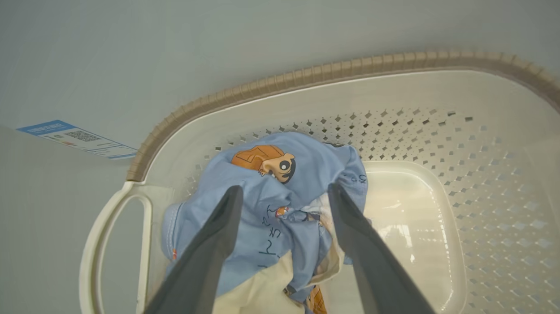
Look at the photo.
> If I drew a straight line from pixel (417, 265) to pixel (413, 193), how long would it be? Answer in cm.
Looks like 8.2 centimeters.
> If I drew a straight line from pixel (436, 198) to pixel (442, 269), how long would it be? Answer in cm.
Looks like 8.0 centimeters.
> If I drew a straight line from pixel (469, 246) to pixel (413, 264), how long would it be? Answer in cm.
Looks like 6.8 centimeters.
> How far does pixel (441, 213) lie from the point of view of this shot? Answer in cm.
About 24.9 centimeters from the camera.
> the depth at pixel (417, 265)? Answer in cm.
About 23.7 centimeters.
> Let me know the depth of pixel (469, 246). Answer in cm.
About 23.7 centimeters.
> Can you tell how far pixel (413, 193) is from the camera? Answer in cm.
It's roughly 25.6 centimeters from the lens.
